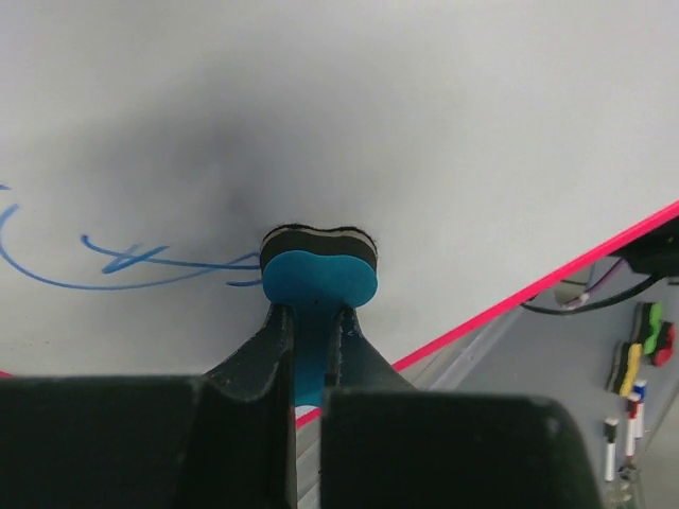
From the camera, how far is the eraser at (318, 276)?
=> around 0.124 metres
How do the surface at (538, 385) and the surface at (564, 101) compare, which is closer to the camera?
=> the surface at (564, 101)
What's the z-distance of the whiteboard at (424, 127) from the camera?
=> around 0.118 metres
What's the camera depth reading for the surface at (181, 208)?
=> around 0.127 metres
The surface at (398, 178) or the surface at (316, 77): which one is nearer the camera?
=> the surface at (316, 77)
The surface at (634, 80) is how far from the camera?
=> around 0.114 metres
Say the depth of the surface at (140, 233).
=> around 0.130 metres
